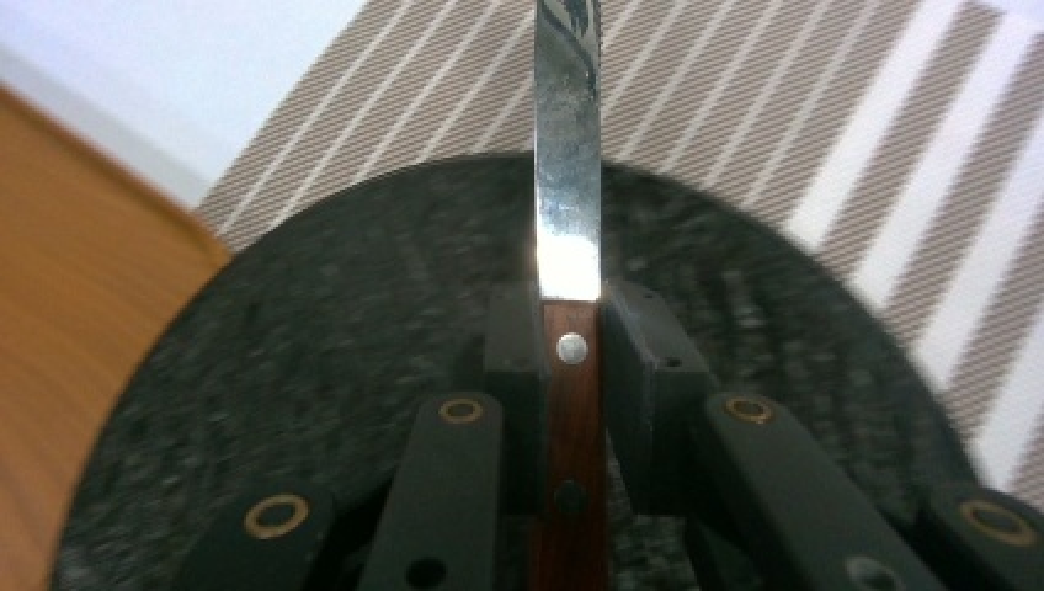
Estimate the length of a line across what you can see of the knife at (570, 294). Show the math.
Physical size: about 1.0 cm
Edge pixels: (540, 294), (599, 294)
Size in pixels = 599 - 540 = 59 px
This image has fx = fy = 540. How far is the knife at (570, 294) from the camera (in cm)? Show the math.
Distance from the camera = focal length * physical size / size in pixels = 540 * 1.0 / 59 = 9.2 cm
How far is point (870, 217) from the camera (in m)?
0.15
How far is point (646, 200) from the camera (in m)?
0.13
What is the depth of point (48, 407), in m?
0.15
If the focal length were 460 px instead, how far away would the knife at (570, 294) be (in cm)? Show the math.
Distance from the camera = focal length * physical size / size in pixels = 460 * 1.0 / 59 = 7.8 cm
